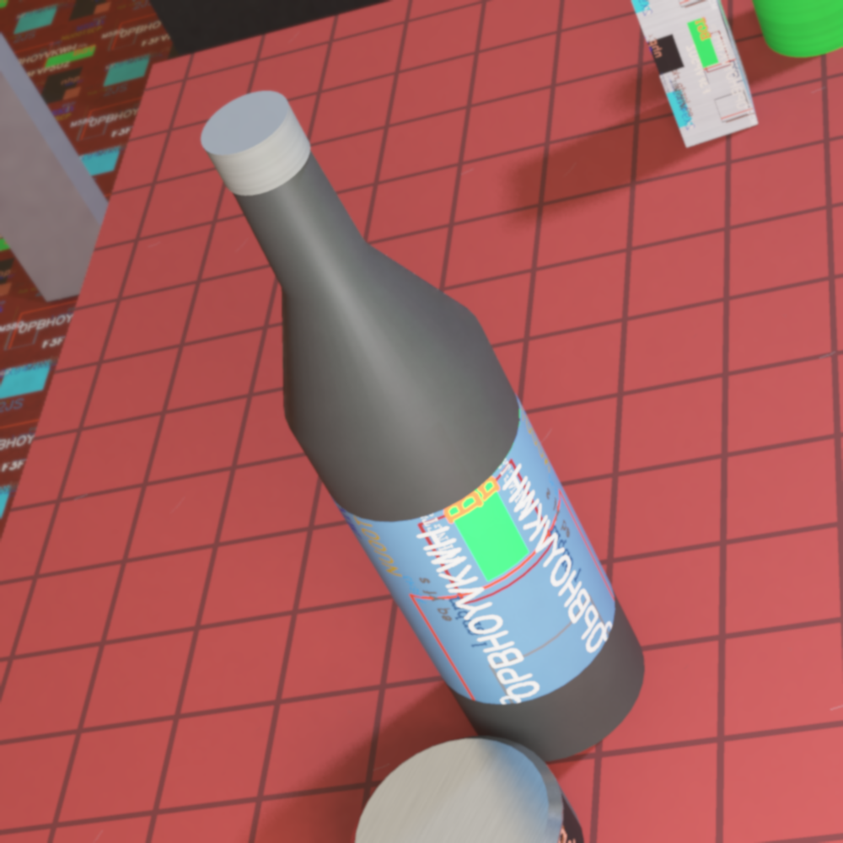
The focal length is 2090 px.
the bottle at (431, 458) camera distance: 70.9 cm
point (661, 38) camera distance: 100.9 cm
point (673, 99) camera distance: 103.4 cm
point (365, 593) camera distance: 92.6 cm
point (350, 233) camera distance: 68.0 cm
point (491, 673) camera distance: 78.7 cm
